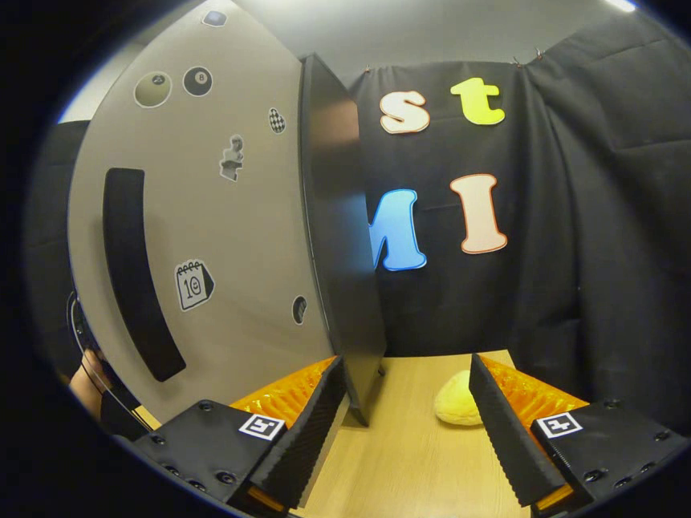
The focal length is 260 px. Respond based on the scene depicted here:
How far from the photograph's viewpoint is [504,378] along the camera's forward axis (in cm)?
9.6

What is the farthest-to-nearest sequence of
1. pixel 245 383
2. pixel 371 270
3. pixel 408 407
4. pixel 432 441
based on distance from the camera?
pixel 371 270 → pixel 408 407 → pixel 432 441 → pixel 245 383

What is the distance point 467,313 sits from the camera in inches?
32.51

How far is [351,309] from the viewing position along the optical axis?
0.541m

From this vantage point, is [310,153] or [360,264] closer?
[310,153]

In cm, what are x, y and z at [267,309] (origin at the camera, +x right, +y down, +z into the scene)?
(-10.3, 7.3, 31.6)

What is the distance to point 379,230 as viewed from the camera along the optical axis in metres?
0.903

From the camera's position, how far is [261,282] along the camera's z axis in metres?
0.312

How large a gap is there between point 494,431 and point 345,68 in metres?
1.504

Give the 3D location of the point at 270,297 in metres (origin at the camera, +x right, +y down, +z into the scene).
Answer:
(-0.101, 0.055, 0.324)

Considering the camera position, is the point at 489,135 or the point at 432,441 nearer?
the point at 432,441

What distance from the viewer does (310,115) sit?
40.7 centimetres

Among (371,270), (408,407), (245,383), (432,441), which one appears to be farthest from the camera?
(371,270)

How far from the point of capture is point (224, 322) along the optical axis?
0.241m

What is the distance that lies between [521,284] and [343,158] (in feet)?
2.496

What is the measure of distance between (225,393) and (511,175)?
1.036 meters

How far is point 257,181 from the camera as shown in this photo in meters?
0.313

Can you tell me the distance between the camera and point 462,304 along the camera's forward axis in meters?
0.830

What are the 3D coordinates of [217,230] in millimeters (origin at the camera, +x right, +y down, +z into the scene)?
(-138, -32, 248)

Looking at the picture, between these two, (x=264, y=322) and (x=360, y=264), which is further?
(x=360, y=264)

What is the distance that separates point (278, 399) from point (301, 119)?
0.480 meters

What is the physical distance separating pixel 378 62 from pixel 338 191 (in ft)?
3.390

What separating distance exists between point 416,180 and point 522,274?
1.815 ft
